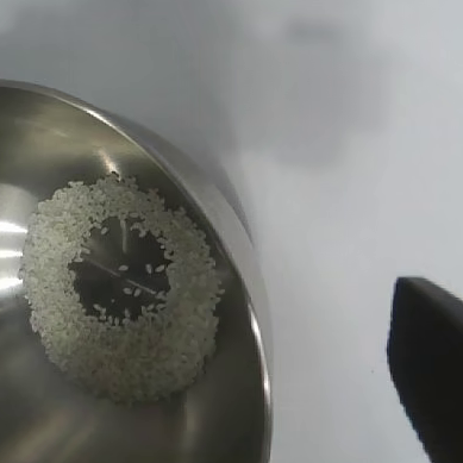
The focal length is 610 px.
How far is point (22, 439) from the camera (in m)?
0.269
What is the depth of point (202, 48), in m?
0.275
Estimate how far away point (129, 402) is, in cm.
28.9
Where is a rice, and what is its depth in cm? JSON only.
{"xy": [145, 356], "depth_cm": 28.9}
